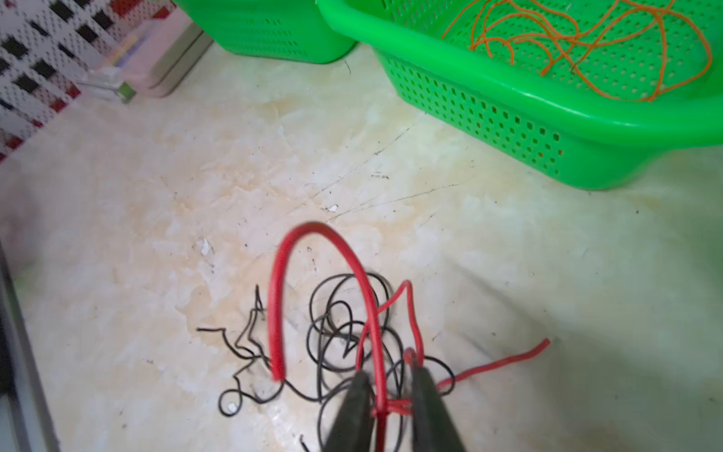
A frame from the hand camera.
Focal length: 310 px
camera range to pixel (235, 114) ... 0.346 meters
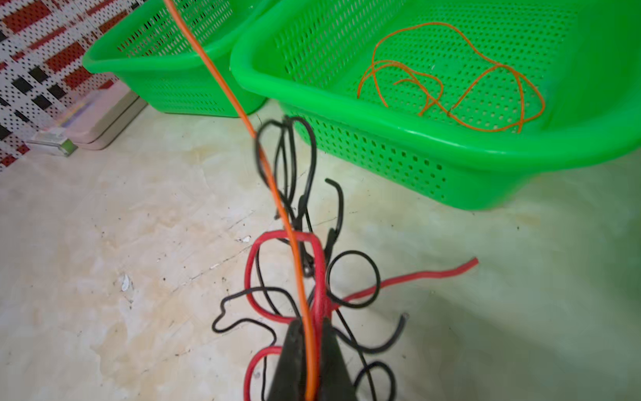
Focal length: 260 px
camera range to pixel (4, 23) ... 0.397 meters
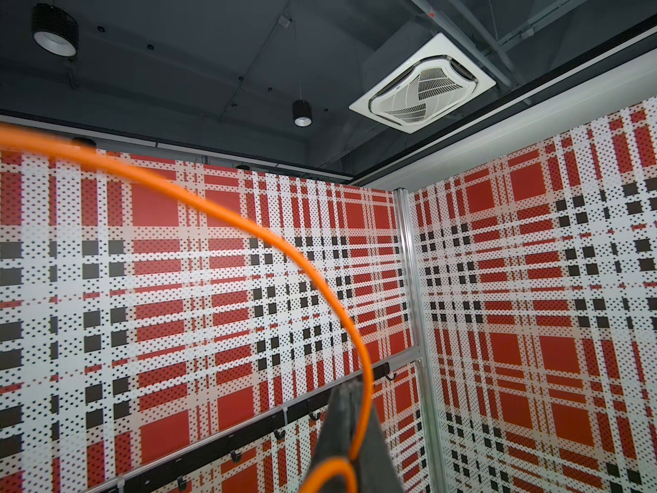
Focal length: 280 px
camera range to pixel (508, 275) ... 0.668 meters
